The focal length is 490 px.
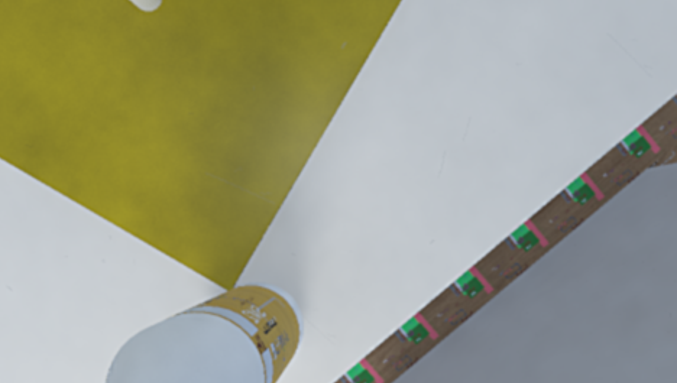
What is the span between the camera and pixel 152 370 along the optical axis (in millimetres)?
161

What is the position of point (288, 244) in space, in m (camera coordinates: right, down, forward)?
(-0.029, 0.033, 0.301)

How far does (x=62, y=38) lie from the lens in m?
0.32

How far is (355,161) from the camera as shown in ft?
0.98

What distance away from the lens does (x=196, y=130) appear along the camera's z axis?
30.8 cm

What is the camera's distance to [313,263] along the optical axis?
29.9cm

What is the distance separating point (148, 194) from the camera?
1.011 ft

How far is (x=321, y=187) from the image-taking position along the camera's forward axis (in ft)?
0.99

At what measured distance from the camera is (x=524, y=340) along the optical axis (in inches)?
32.42

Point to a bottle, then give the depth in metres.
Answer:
[182, 382], 0.161 metres
